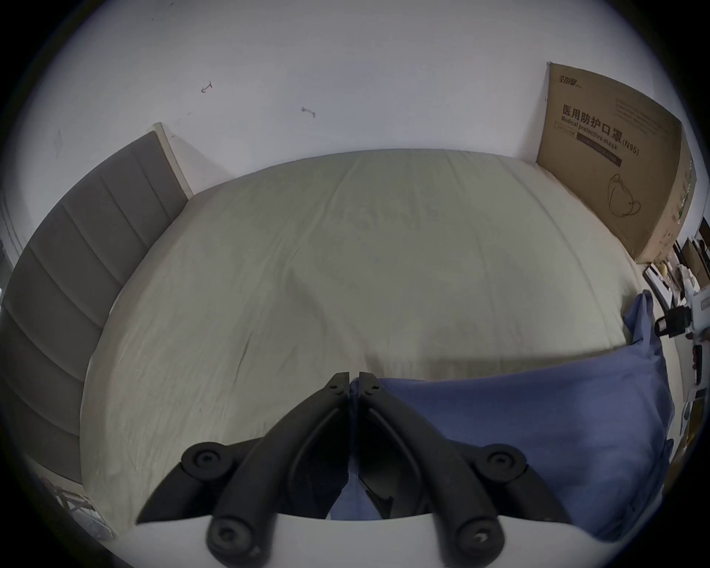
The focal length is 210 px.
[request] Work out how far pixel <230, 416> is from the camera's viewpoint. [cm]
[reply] roughly 16.5 cm
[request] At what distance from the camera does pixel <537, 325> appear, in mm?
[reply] roughly 185 mm
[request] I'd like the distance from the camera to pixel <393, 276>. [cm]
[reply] roughly 25.6 cm
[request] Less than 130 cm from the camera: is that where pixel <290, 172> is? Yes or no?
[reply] yes
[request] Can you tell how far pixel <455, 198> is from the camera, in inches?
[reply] roughly 14.3 in
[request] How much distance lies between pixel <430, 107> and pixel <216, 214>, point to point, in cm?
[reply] roughly 73.8 cm
